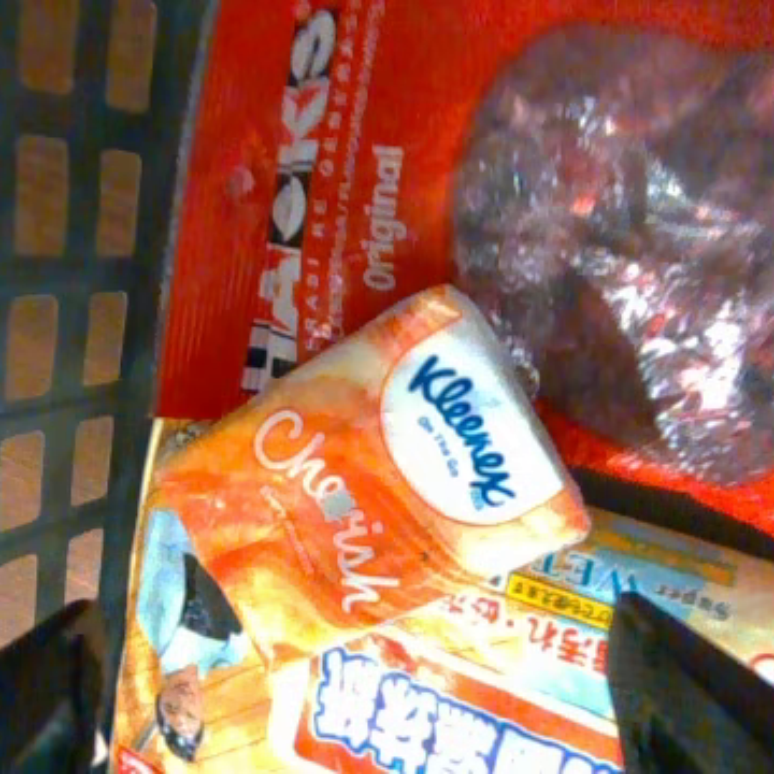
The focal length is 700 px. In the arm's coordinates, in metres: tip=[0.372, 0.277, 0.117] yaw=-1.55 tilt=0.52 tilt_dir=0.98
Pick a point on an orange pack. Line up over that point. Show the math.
Orange pack: pixel (375, 486)
Where the gripper would land: (451, 533)
Offset right in the image ≈ -0.016 m
Offset up in the image ≈ 0.006 m
Image right, in the arm's axes = (cos(yaw), sin(yaw)) = (cos(-1.55), sin(-1.55)) = (0.021, -1.000)
Image up, in the arm's axes = (-sin(yaw), cos(yaw)) = (1.000, 0.021)
Move = offset right × image right + offset up × image up = -0.016 × (0.021, -1.000) + 0.006 × (1.000, 0.021) = (0.006, 0.016) m
Goal = tip + move = (0.372, 0.277) + (0.006, 0.016) = (0.378, 0.293) m
Distance to move = √(0.006² + 0.016²) = 0.017 m
Already lined up (within 0.02 m)? 0.017 < 0.02, so yes
